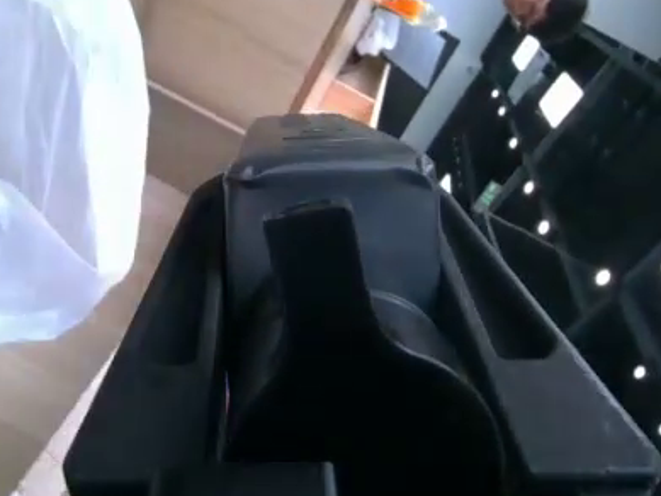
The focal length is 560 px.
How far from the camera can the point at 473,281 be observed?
99 millimetres

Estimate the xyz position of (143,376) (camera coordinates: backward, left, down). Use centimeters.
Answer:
(-7.6, 2.6, 1.8)

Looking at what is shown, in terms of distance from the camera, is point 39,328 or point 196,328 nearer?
point 196,328

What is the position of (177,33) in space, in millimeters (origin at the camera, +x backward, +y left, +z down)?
(-754, 215, -303)

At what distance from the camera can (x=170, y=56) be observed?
0.770 metres

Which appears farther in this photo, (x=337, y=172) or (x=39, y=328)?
(x=39, y=328)

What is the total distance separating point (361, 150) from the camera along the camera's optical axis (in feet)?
0.332

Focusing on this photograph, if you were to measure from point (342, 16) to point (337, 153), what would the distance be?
0.698 meters

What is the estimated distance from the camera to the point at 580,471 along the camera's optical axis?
6.7 cm

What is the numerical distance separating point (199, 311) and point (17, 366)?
529 millimetres

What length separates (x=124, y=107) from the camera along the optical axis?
37.1 cm

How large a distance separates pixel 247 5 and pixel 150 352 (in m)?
0.743

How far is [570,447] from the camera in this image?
7.0 cm

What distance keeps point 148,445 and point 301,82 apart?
754 millimetres

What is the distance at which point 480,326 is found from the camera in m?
0.087

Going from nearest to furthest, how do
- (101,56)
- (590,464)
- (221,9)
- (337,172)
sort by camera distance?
(590,464), (337,172), (101,56), (221,9)

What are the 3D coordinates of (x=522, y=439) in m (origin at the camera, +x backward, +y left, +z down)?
(-0.070, -0.023, 0.023)

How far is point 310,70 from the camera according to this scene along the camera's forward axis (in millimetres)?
767

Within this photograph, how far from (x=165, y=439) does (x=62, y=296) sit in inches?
16.31

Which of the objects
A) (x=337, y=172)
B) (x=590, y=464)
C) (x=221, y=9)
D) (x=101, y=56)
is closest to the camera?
(x=590, y=464)

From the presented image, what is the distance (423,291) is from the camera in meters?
0.096
